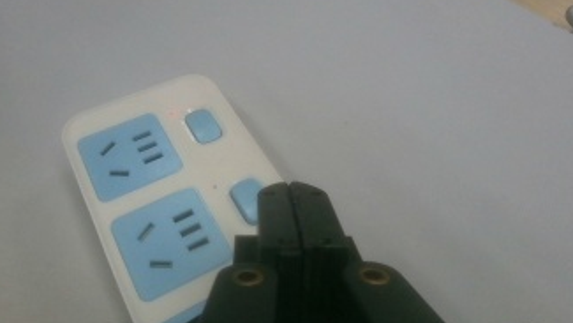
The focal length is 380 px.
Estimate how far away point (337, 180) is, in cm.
18.6
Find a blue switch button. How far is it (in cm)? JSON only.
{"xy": [201, 122], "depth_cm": 16.4}
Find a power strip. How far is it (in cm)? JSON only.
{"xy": [173, 168], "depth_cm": 15.1}
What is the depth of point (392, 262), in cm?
16.7
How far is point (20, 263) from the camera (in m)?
0.16
